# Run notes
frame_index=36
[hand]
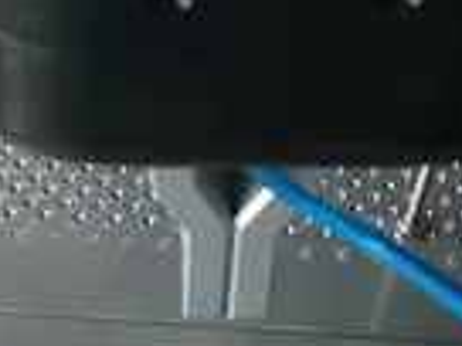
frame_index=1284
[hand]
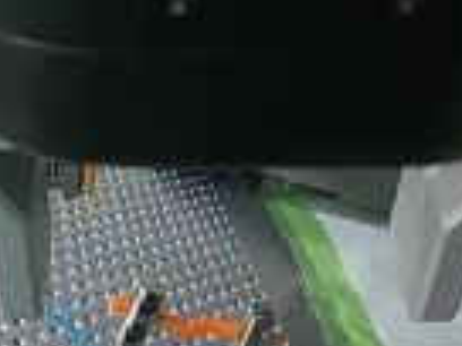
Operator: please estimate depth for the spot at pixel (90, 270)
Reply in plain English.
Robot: That's 601 mm.
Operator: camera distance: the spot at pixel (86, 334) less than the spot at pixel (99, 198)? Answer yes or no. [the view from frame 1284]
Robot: yes
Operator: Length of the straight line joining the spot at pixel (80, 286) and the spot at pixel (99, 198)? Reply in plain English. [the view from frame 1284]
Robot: ~143 mm
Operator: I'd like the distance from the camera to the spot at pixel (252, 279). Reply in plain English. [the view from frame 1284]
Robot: About 673 mm.
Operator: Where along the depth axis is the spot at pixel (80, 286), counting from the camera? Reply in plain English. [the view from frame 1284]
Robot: It's about 574 mm away.
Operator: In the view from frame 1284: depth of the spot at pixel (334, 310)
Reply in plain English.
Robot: 673 mm or so.
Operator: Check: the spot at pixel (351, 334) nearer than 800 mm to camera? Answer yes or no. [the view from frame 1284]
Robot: yes
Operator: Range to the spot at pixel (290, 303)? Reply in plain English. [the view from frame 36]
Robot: 553 mm or so.
